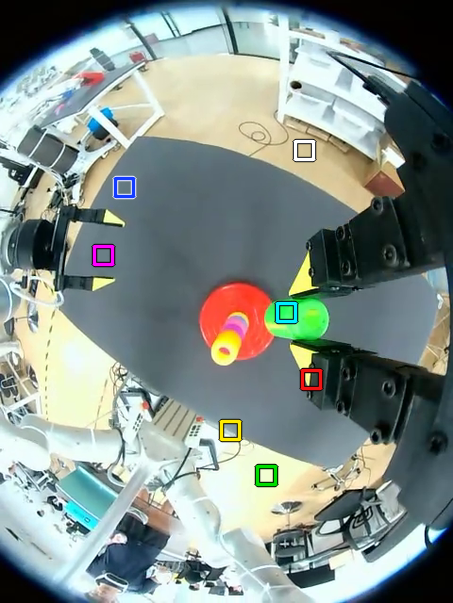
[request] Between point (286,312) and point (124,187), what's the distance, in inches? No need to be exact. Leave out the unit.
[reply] 23
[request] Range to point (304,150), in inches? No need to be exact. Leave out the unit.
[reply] 39
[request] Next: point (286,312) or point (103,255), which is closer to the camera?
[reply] point (286,312)
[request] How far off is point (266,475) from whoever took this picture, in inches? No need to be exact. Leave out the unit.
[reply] 53
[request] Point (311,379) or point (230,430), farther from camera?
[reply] point (230,430)
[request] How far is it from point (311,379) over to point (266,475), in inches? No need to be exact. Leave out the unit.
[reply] 78
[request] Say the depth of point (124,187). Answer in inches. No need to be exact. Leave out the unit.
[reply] 18
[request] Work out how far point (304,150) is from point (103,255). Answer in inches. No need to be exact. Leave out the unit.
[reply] 58
